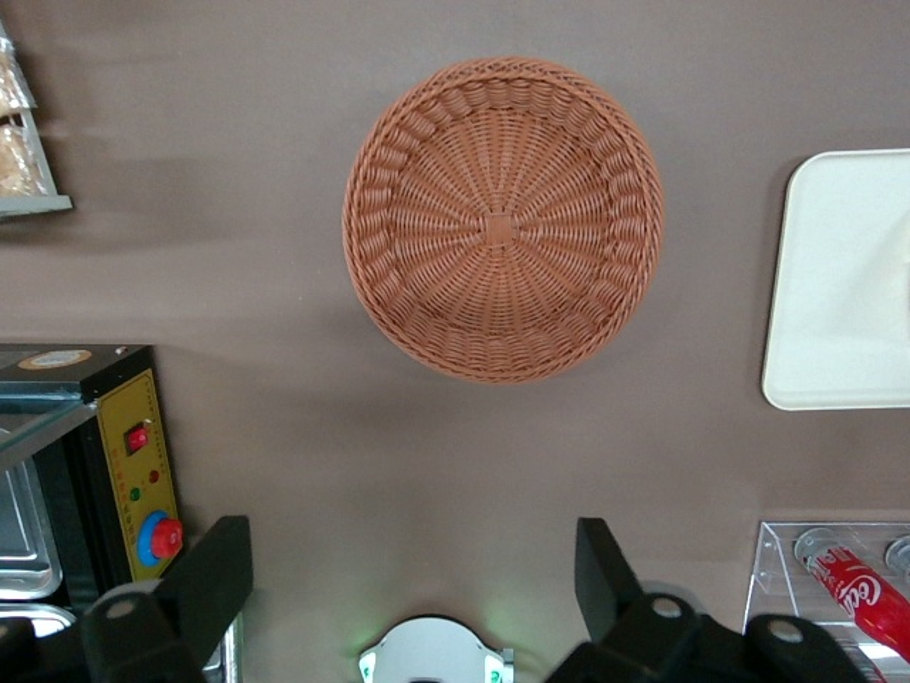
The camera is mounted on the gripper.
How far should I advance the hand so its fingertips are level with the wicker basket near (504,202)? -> 39.8 cm
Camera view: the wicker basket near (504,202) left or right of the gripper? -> right
